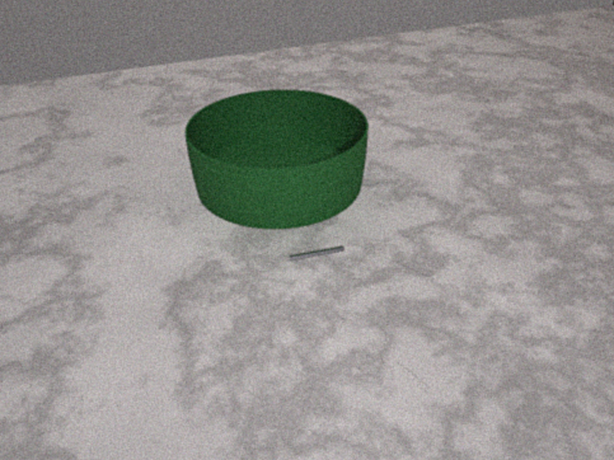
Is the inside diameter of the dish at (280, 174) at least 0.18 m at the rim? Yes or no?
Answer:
no
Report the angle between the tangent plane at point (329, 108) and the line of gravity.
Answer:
2 deg
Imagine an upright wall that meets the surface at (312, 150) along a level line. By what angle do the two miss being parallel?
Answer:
90 deg
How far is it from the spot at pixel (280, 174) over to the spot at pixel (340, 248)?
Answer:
0.05 m
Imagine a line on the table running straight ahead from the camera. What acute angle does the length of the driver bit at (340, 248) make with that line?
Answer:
75 deg
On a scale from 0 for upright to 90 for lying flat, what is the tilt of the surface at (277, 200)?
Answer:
4 deg
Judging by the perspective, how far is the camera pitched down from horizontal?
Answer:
36 deg
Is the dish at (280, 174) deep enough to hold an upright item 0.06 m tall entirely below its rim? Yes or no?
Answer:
no
